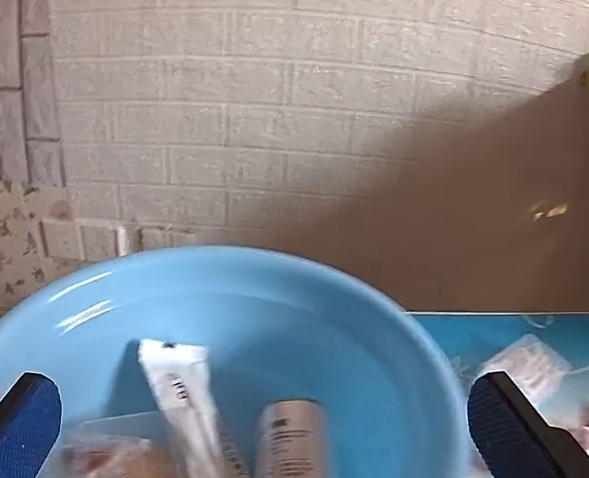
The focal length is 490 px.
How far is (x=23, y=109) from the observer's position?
74.7cm

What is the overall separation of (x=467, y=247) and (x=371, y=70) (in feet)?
1.253

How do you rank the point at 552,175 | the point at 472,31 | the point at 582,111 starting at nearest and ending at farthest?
1. the point at 472,31
2. the point at 582,111
3. the point at 552,175

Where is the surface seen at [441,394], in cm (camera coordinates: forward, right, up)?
(23.0, 7.5, -7.8)

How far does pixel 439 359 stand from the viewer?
250 millimetres

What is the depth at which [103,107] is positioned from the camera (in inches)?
29.53

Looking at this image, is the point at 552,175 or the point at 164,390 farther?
the point at 552,175

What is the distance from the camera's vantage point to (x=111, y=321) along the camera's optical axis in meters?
0.299

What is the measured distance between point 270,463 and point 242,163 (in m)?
0.618

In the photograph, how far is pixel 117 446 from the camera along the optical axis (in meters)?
0.231

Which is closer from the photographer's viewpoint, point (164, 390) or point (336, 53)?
point (164, 390)

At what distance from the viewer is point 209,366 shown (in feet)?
1.105

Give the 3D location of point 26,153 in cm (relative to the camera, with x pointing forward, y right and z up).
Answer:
(79.3, -49.3, 15.8)

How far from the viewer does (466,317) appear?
1.445 ft

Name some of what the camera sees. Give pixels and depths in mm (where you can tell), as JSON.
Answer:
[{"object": "light blue basin", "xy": [384, 355], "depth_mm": 279}, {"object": "long white sachet", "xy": [198, 449], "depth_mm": 257}, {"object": "small clear bag", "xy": [96, 470]}, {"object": "brick-pattern wall", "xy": [305, 54], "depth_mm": 706}]

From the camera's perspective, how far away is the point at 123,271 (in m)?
0.301

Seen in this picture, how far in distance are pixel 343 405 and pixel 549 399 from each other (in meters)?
0.192

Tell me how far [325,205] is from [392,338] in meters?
0.576
